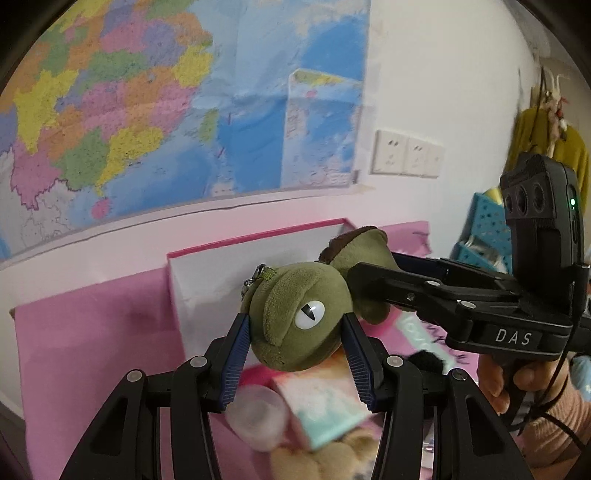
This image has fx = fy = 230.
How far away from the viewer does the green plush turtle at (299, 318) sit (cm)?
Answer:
That's 10.3 cm.
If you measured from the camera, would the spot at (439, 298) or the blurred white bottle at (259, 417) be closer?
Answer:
That would be the spot at (439, 298).
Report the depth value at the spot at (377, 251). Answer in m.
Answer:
About 0.156 m from the camera.
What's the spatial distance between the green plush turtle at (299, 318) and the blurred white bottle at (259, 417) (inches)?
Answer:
Around 3.6 in.
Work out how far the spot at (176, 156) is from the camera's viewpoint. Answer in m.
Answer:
Approximately 0.242 m.
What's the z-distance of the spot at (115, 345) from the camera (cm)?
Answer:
I'd say 24.2 cm.
